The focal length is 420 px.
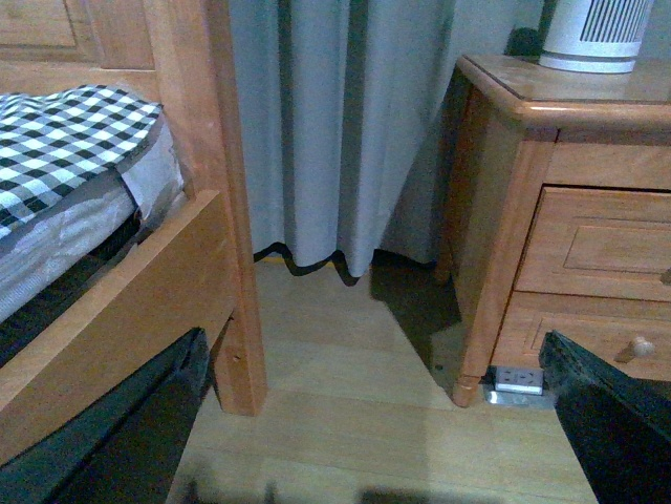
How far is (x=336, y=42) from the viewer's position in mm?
729

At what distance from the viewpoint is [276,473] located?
60.2 cm

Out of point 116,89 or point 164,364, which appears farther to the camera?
point 116,89

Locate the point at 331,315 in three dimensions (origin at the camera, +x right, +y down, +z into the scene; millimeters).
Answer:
(-7, 120, 875)

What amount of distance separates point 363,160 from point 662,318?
537mm

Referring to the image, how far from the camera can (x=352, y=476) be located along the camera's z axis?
59.7cm

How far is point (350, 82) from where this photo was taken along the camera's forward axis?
2.561ft

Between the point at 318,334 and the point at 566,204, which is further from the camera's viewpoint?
the point at 318,334

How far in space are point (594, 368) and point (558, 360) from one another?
0.035ft

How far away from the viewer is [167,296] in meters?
0.352

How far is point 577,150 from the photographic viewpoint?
0.438 meters

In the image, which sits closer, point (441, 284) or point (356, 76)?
point (356, 76)

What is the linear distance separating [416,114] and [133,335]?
676 mm

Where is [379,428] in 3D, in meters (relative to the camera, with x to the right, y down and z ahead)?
(0.069, 0.269, 0.658)

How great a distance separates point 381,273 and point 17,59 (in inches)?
30.02

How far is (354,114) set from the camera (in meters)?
0.797

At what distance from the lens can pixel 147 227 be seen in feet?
1.246
